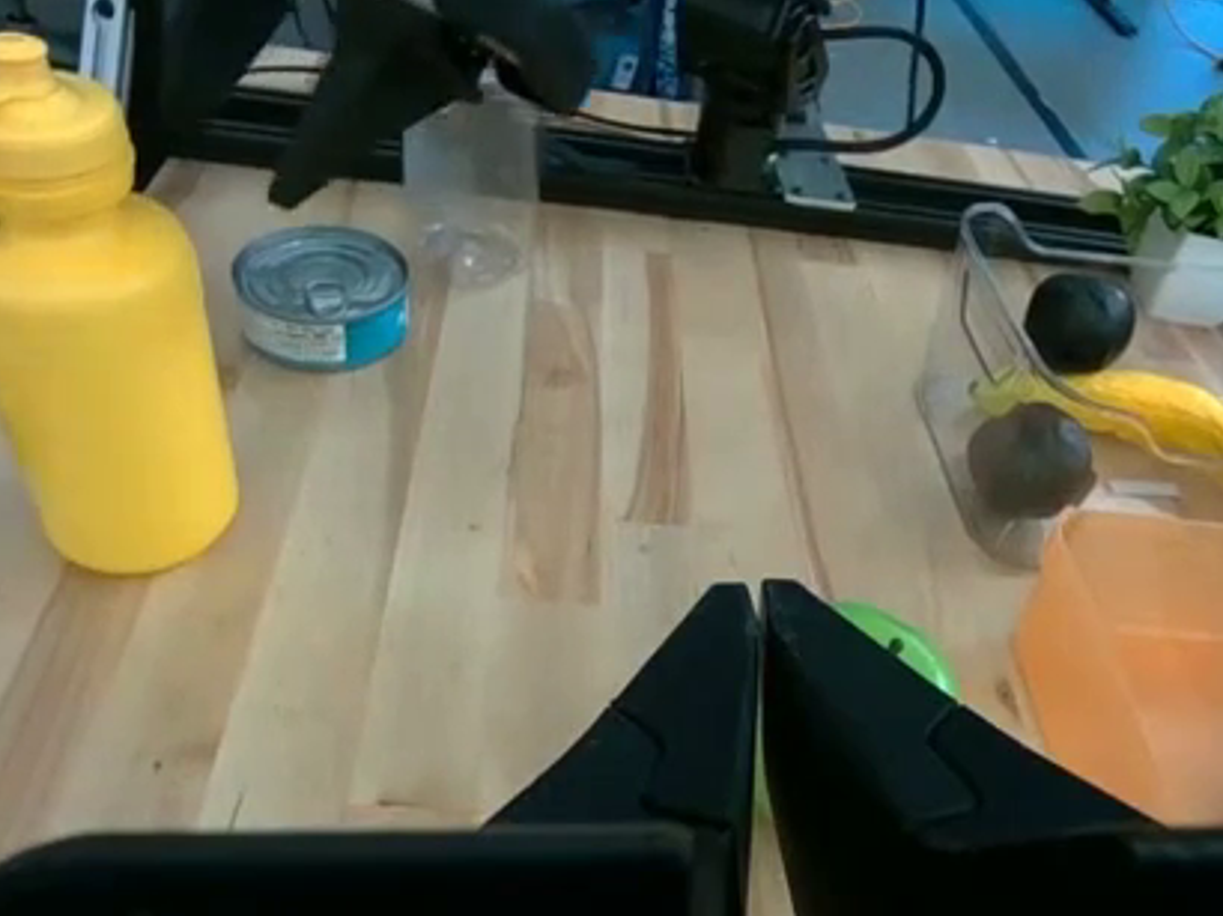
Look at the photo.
Find the true width of the small tin at x=317, y=273. In mm, please. Just the number.
77
The yellow bottle at x=67, y=278 from the small tin at x=317, y=273, distance (mm)? Just the number.
198
